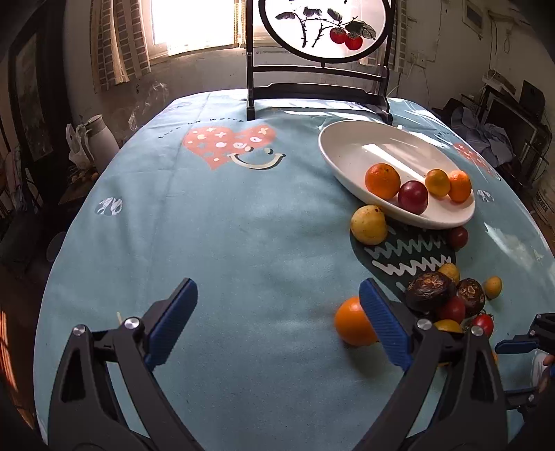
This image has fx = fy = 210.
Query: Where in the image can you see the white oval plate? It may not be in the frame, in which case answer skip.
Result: column 350, row 146
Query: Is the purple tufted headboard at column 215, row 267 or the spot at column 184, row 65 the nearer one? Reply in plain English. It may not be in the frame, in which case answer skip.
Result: skip
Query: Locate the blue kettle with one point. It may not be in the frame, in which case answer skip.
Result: skip
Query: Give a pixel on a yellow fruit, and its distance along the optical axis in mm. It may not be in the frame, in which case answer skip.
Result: column 368, row 224, 185 mm
